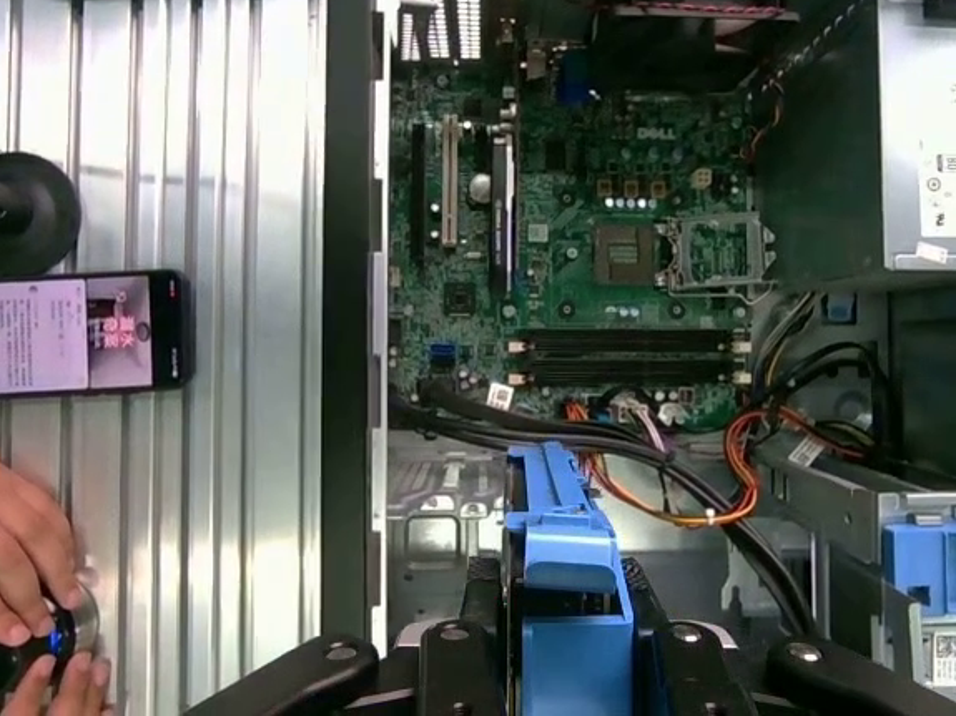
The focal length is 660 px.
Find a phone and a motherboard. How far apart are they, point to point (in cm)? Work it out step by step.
Phone: at (97, 333), depth ≈ 42.5 cm
Motherboard: at (577, 241), depth ≈ 44.2 cm
Difference across the image ≈ 32.0 cm
Depth difference = 44.2 - 42.5 = 1.7 cm
Distance = √(difference across the image² + depth difference²) = √(32.0² + 1.7²) = 32.0 cm
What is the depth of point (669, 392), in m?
0.435
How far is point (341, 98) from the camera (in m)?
0.281
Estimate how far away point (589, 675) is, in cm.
12.0
